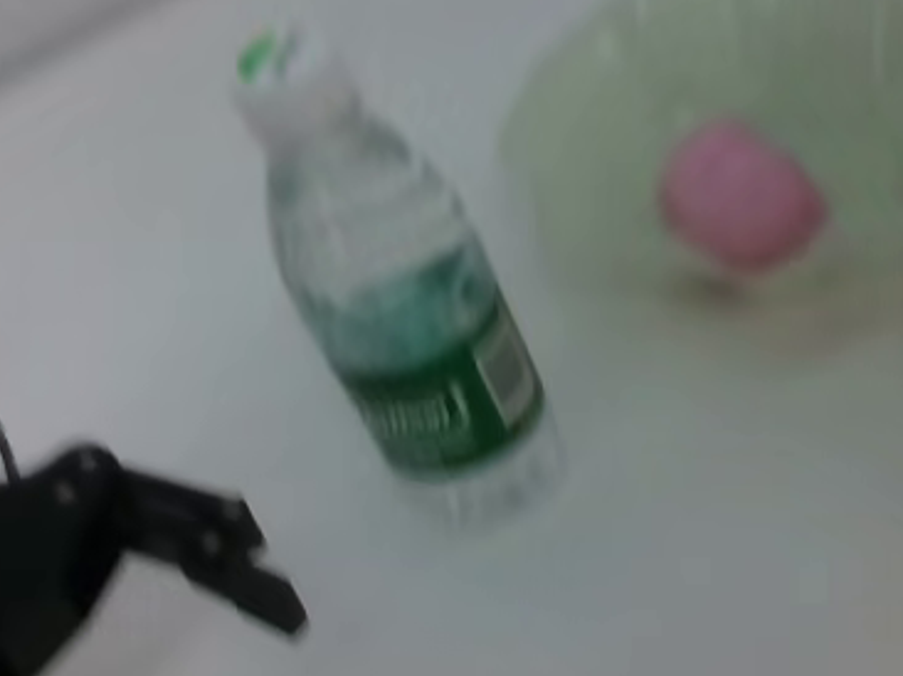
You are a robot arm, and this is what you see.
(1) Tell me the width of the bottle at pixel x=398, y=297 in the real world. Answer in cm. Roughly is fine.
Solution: Close to 6cm.
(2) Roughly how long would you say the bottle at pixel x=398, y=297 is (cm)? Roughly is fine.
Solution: About 17cm, I think.
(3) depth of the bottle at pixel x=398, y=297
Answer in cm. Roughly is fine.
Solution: I'd say 44cm.
